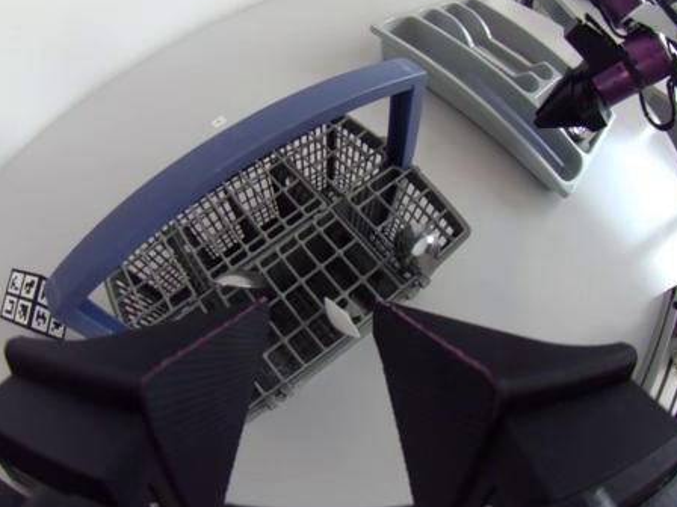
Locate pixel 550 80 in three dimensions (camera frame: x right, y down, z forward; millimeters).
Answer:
(332, -255, 403)

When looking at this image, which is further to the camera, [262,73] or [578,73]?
[262,73]

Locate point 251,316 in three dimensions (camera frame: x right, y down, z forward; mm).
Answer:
(-24, 18, 91)

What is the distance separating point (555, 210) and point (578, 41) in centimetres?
20.7

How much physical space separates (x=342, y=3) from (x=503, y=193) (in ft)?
1.612

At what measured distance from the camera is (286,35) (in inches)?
19.28

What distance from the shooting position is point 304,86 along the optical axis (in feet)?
1.421

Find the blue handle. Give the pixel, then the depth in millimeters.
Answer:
(253, 150), 117 millimeters

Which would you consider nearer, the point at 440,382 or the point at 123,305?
the point at 440,382

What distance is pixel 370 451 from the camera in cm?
26.4

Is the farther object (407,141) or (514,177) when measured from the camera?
(514,177)

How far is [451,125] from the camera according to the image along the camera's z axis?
411 millimetres

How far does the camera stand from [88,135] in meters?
0.399

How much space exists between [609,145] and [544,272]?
0.312 metres

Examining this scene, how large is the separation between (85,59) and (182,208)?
1.830ft

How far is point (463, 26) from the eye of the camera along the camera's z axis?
445mm

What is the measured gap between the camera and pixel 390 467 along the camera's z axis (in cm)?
25.9

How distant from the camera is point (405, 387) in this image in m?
0.084
